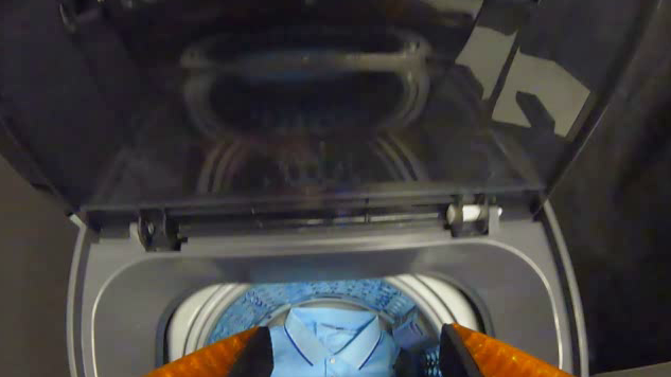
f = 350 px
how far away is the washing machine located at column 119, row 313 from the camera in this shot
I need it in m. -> Approx. 0.202 meters.
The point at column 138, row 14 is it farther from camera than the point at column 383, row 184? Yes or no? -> No.
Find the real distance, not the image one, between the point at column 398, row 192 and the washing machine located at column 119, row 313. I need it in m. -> Approx. 0.223 meters.
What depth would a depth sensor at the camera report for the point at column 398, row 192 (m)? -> Approx. 0.218 meters.
